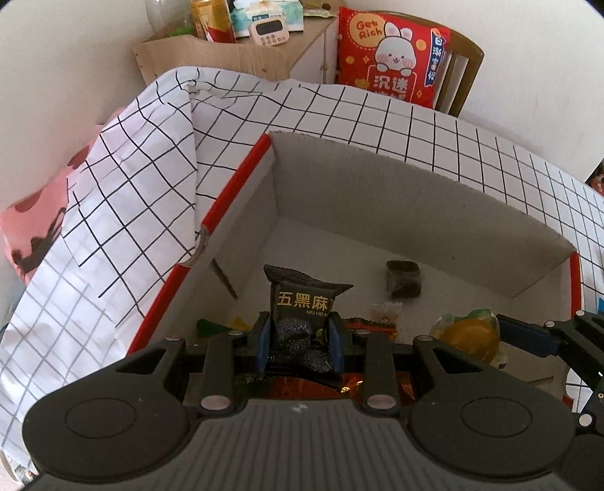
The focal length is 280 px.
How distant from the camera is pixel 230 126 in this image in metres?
0.355

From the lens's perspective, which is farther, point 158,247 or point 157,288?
point 158,247

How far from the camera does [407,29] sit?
0.587 metres

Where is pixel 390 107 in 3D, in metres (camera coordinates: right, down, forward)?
(0.137, -0.220, 0.376)

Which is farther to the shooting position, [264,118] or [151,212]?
[264,118]

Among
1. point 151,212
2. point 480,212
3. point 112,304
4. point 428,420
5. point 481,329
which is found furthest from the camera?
point 151,212

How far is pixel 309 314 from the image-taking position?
14.4 cm

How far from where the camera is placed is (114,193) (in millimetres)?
282

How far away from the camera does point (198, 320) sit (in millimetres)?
185

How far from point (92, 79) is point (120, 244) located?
36.8 cm

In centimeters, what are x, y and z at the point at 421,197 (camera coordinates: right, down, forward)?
(9.1, -4.1, 19.6)

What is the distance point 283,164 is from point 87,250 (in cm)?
24.1

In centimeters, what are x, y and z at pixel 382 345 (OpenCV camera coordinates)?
(2.8, 3.1, 8.9)

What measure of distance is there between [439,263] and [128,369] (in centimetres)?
25.4

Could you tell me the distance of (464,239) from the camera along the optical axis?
0.207 m

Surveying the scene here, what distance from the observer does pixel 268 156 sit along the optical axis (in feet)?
0.668

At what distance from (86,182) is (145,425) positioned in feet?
1.235

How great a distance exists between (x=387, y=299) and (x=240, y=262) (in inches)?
5.17

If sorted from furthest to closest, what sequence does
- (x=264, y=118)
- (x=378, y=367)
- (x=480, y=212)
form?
(x=264, y=118)
(x=480, y=212)
(x=378, y=367)

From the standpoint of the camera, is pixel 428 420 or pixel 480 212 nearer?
pixel 428 420

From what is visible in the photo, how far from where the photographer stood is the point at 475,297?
0.237 metres

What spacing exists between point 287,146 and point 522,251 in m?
0.211

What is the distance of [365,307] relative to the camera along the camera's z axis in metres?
0.240
